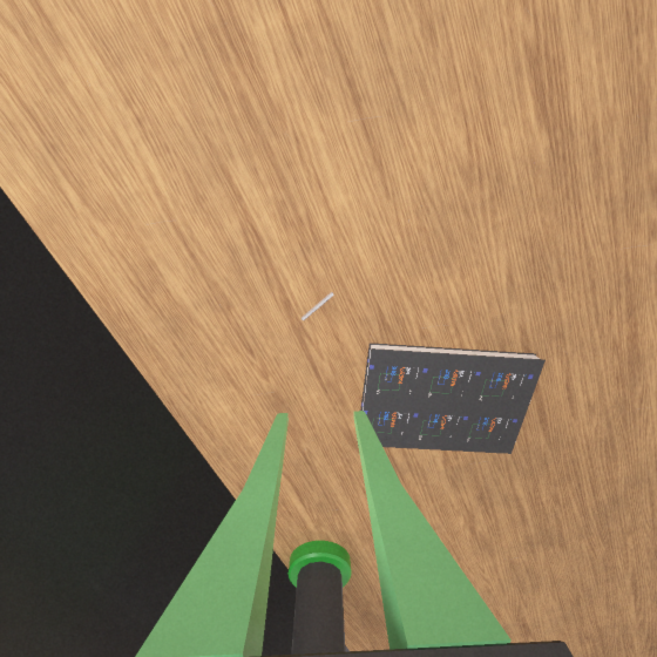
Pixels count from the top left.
How far does the camera sit from the surface at <103, 15>, in millimeters? No need to be exact. Number only. -> 226
How far does the camera sit from the surface at <66, 180>, in millimeters? No need to be exact. Number only. -> 265
How far does the camera sit from the book near <448, 397>, in millimeters? No need to be exact. Number only. -> 330
How far does the camera sit from the surface at <235, 331>, in millimeters? No need to be exact. Number only. -> 317
How far does the camera sit from the surface at <92, 167>, in millimeters? No need to be exact. Number only. -> 262
